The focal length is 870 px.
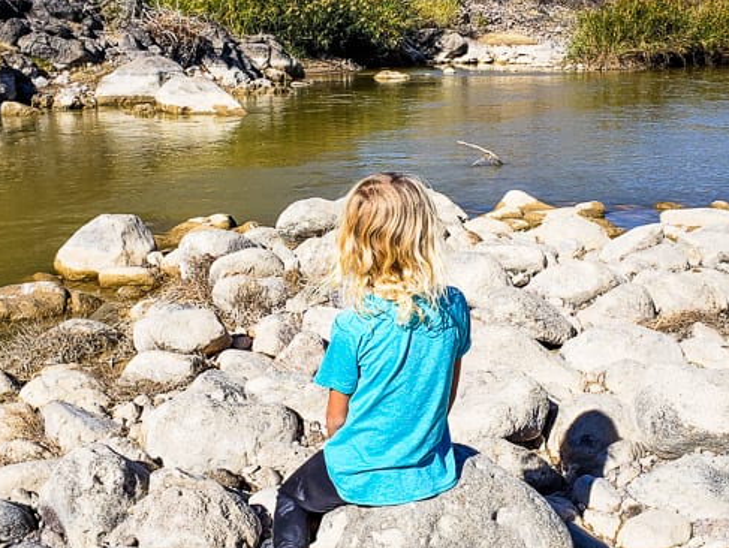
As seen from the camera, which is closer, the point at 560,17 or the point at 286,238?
the point at 286,238

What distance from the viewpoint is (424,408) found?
2.43 metres

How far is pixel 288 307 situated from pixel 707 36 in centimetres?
2090

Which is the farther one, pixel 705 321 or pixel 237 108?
pixel 237 108

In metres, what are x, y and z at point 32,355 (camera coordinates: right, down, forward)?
(-1.75, 0.43, 4.75)

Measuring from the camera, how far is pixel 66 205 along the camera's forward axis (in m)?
8.77

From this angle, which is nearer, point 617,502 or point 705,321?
point 617,502

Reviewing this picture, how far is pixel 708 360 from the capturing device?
4.26 metres

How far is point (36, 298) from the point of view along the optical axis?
5.78 m

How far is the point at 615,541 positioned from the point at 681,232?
12.6 ft

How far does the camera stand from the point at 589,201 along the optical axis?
27.4 feet

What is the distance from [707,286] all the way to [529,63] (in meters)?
23.0

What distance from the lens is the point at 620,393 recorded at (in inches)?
155

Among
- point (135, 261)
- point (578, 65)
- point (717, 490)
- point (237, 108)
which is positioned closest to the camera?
point (717, 490)

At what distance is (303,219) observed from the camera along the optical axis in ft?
23.0

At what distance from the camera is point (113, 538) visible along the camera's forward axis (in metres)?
3.01

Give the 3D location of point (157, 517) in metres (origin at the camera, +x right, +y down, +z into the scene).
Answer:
(-0.68, 0.80, 2.96)

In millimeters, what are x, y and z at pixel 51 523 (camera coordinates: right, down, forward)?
(-1082, 860, 3150)

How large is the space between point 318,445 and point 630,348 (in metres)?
1.63

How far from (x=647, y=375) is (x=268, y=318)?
223 centimetres

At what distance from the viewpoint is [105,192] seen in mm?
9313

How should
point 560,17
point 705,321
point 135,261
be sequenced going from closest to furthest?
1. point 705,321
2. point 135,261
3. point 560,17

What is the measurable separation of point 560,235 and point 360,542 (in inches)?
177
